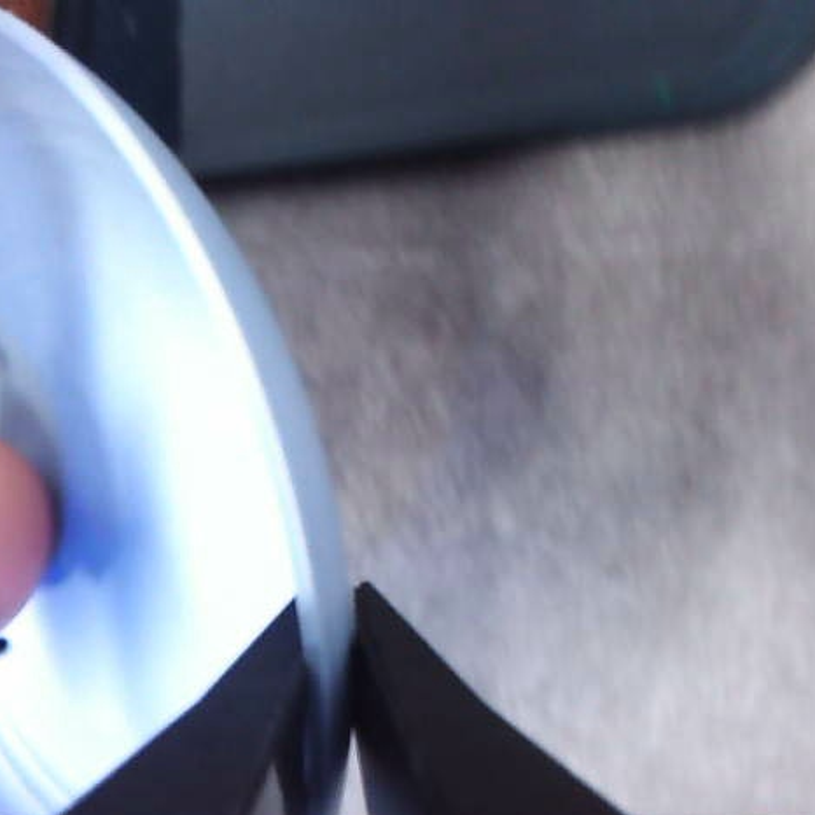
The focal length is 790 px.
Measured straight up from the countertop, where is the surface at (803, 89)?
Its height is 0 millimetres.
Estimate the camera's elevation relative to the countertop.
It's 181 millimetres up.
